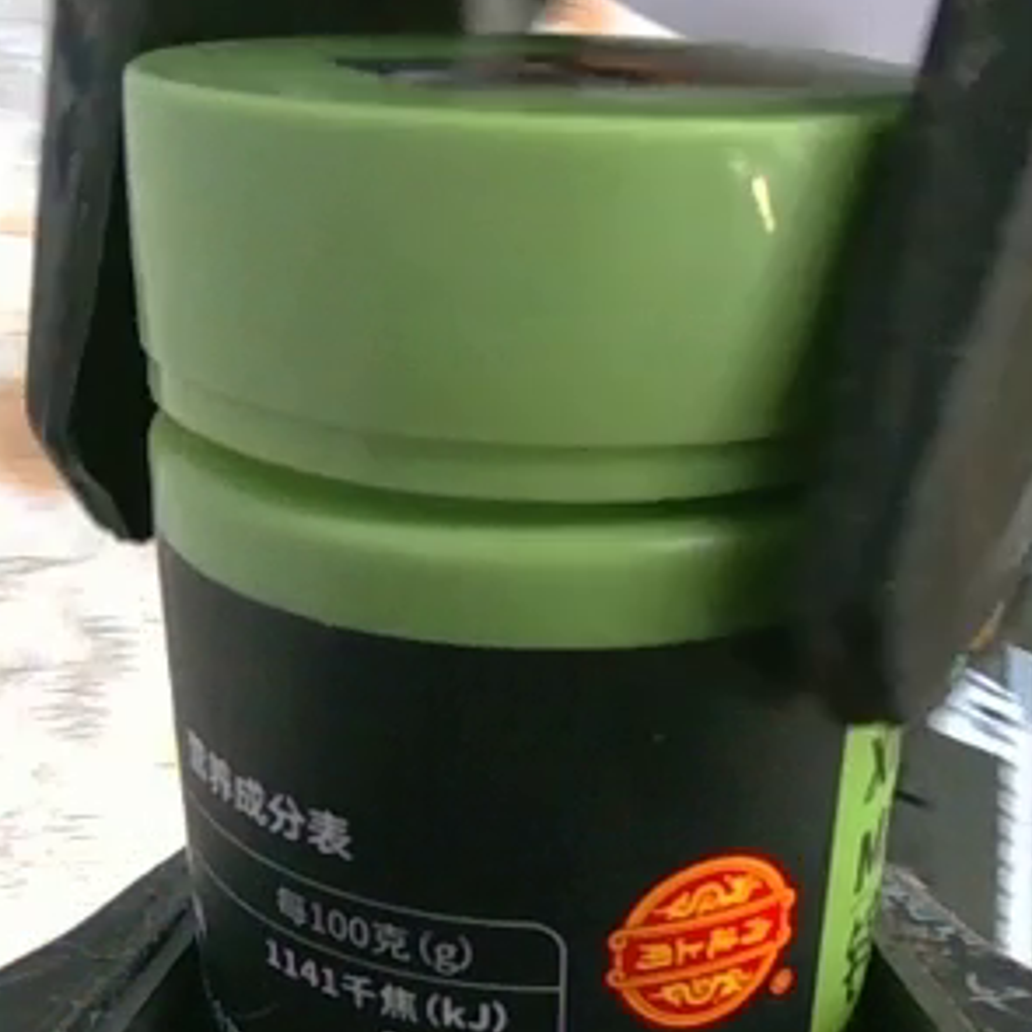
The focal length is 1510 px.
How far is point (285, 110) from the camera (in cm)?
7.0
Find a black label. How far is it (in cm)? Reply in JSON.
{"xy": [529, 844], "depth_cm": 8.4}
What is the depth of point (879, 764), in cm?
9.5
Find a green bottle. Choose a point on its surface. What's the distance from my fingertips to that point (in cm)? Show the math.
Where the fingertips would meet: pixel (530, 856), depth ≈ 14.9 cm
Green bottle: pixel (488, 239), depth ≈ 6.9 cm
Forward = object depth - fingertip depth = 6.9 - 14.9 = -8.0 cm
Right of the fingertips ≈ -0.1 cm
Down from the fingertips ≈ -3.8 cm
Total distance = sqrt(forward^2 + right^2 + down^2) = sqrt((-8.0)^2 + (-0.1)^2 + (-3.8)^2) = 8.9 cm
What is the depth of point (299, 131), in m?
0.07
